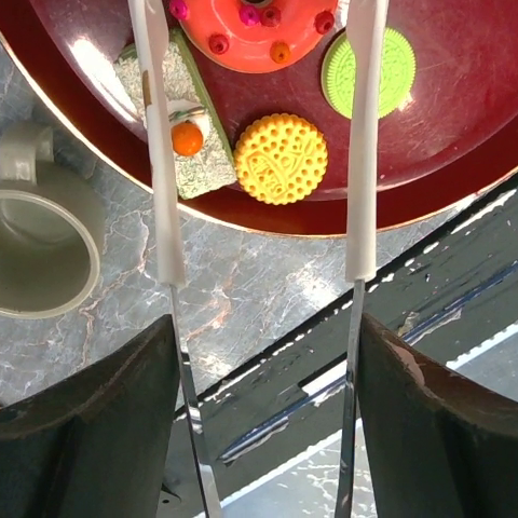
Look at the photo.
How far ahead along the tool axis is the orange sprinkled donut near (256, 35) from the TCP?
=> 10.5 centimeters
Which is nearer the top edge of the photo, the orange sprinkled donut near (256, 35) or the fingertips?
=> the orange sprinkled donut near (256, 35)
